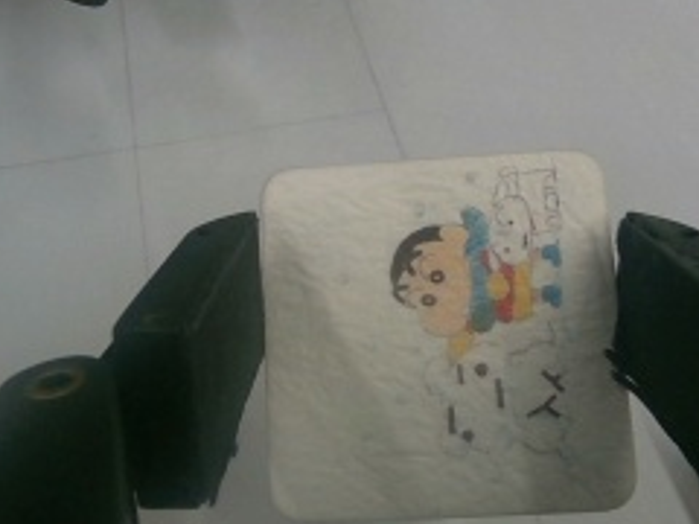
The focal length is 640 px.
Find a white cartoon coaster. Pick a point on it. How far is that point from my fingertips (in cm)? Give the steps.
Where the fingertips would meet: pixel (433, 260), depth ~ 11.2 cm
White cartoon coaster: pixel (449, 406), depth ~ 8.4 cm
Ahead = object depth - fingertip depth = 8.4 - 11.2 = -2.8 cm
Right of the fingertips ~ 0.0 cm
Down from the fingertips ~ 1.8 cm
Total distance = sqrt(ahead**2 + right**2 + down**2) = sqrt((-2.8)**2 + 0.0**2 + 1.8**2) = 3.3 cm
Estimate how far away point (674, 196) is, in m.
0.229
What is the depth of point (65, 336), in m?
0.183
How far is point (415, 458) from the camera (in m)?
0.084
